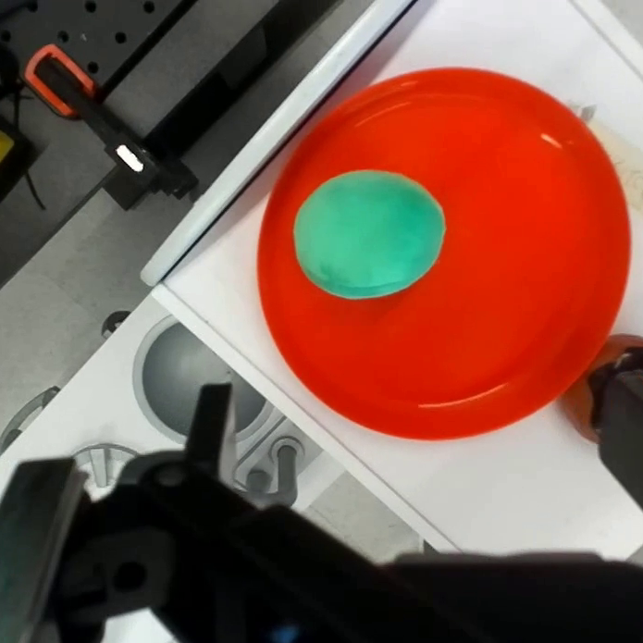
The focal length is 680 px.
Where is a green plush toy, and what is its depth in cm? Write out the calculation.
Position in the image: (370, 234)
Edges: (295, 239), (445, 229)
Apparent size = sqrt((445 - 295)^2 + (239 - 229)^2) = 150 px
Real size: about 6.7 cm
Depth = focal length * real size / apparent size = 680 * 6.7 / 150 = 30.4 cm
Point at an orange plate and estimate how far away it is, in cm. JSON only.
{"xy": [504, 288], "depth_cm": 35.2}
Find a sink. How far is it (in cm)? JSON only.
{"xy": [176, 366], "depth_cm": 77.7}
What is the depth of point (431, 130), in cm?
33.4
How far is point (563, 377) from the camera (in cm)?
34.5
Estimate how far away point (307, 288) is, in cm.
35.0
